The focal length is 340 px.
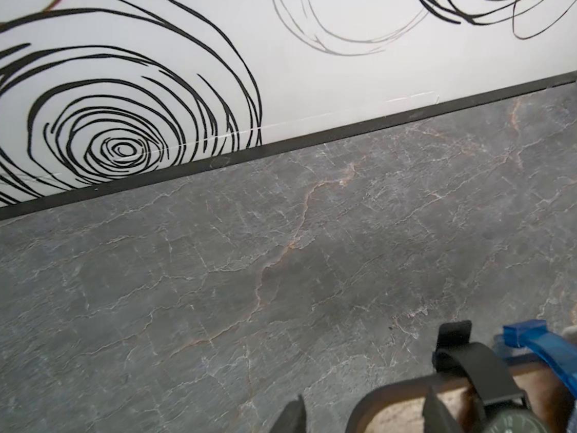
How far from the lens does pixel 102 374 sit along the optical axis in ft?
1.034

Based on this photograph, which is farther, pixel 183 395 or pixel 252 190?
pixel 252 190

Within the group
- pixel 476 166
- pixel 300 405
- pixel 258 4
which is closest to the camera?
pixel 300 405

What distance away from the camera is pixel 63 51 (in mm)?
327

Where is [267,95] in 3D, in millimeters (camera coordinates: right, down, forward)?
(-19, -130, 411)

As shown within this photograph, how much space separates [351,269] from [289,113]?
0.666 ft

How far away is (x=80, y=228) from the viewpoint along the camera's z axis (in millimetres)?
385

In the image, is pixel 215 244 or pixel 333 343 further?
pixel 215 244

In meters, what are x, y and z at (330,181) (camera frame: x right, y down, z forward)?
(0.052, -0.038, 0.402)

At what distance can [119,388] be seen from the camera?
0.308m

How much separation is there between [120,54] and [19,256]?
0.195 metres

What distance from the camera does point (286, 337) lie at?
31.7 centimetres

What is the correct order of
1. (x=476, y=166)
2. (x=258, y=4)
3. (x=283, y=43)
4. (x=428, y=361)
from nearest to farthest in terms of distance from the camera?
(x=428, y=361) < (x=258, y=4) < (x=283, y=43) < (x=476, y=166)

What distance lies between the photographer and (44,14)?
304 millimetres

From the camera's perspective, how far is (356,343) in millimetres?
309

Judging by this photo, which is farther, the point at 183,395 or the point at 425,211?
the point at 425,211

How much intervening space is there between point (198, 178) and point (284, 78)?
5.58 inches

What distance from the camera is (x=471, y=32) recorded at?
0.413 m

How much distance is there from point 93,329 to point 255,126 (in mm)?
252

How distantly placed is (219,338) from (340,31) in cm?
31.4

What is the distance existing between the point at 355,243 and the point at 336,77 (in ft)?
0.634

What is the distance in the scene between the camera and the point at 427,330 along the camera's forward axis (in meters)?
0.310

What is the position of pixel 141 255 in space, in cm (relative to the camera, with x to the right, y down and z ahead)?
(-13.4, 3.5, 36.7)
